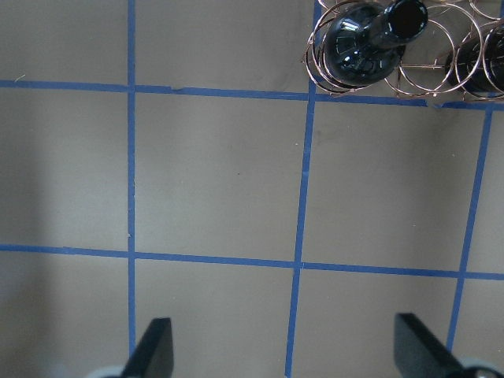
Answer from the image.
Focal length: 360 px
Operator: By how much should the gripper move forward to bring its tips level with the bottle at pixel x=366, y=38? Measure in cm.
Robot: ~14cm
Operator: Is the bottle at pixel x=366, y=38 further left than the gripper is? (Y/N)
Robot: N
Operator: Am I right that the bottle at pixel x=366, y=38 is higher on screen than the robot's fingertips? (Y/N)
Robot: Y
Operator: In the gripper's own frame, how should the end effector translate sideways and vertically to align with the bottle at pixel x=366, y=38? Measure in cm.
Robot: 7cm to the right, 16cm up
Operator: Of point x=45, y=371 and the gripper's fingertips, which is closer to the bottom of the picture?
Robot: point x=45, y=371
